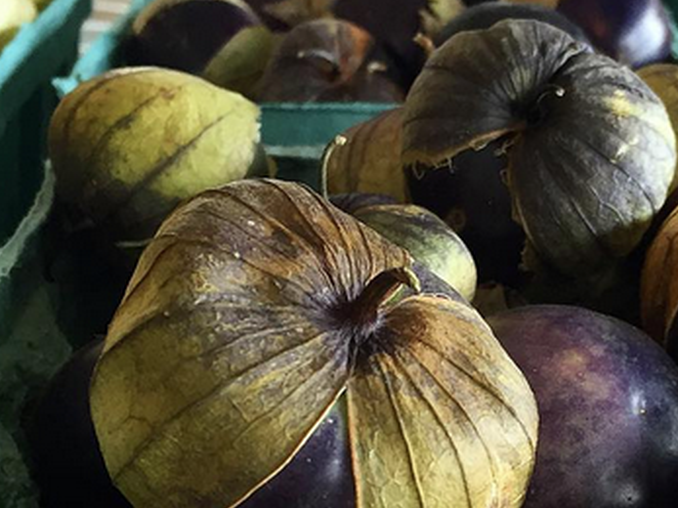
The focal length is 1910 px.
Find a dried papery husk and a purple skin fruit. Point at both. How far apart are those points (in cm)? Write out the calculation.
Dried papery husk: pixel (296, 360), depth ≈ 21.7 cm
Purple skin fruit: pixel (602, 458), depth ≈ 23.9 cm
Offset in the image plane ≈ 3.8 cm
Depth offset = 23.9 − 21.7 = 2.2 cm
Total distance = √(offset in the image plane² + depth offset²) = √(3.8² + 2.2²) = 4.4 cm
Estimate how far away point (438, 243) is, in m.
0.254
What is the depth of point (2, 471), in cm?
25.7
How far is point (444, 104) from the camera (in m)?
0.272
